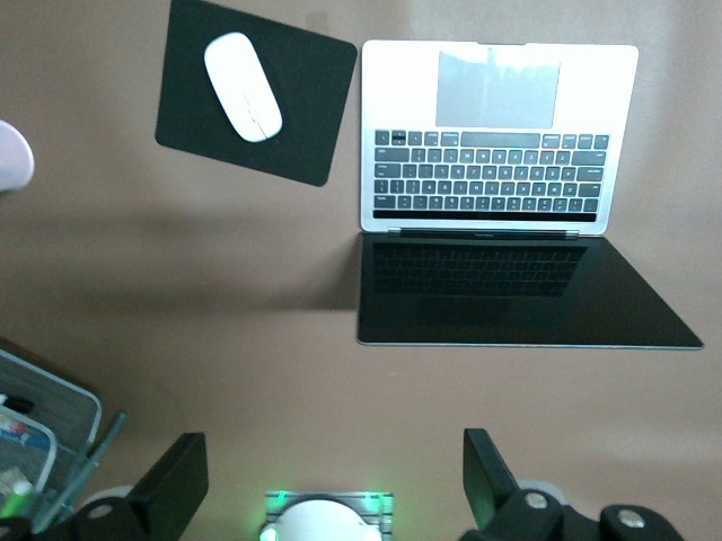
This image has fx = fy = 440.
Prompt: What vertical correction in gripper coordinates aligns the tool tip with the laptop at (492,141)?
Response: 187 millimetres up

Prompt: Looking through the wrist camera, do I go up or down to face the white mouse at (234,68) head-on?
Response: Up

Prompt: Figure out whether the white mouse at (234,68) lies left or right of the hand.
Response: Left

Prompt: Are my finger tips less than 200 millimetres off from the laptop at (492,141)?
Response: No

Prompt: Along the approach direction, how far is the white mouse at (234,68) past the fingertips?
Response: 330 millimetres

